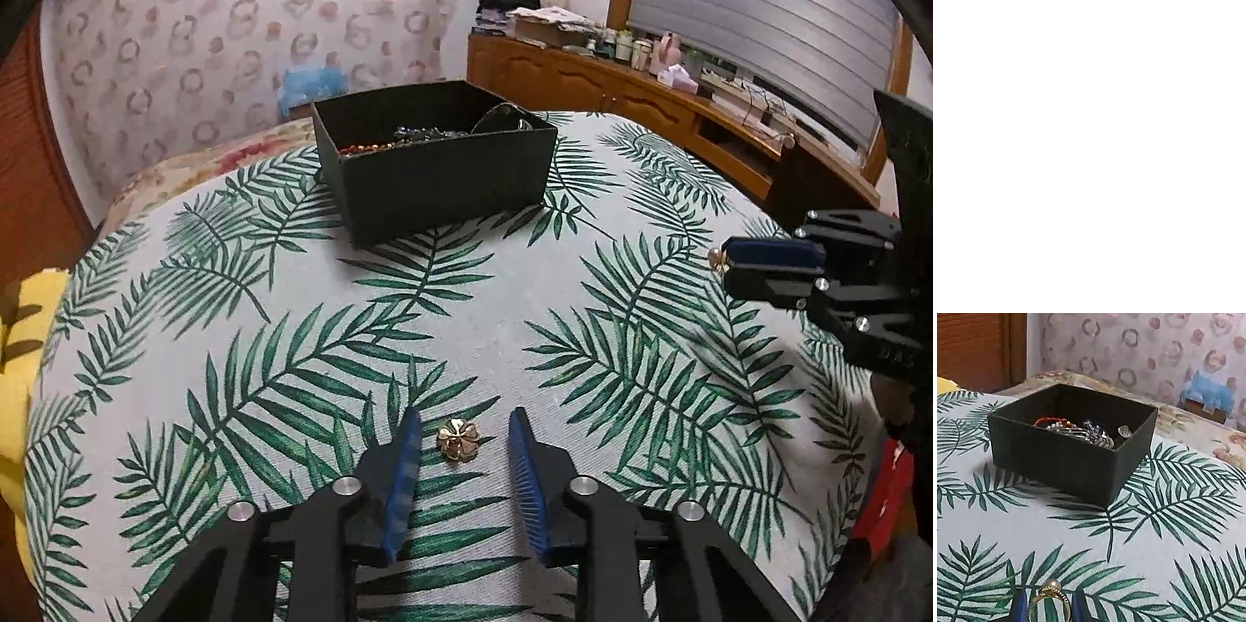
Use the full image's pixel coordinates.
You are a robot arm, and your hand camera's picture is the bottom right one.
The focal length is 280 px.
| range the pearl at [1049, 613] to the spot at pixel [1144, 332] | 212.7 cm |
| distance camera to the box at [1074, 450] | 22.1 cm |
| camera depth of the table at [1211, 569] | 19.5 cm |
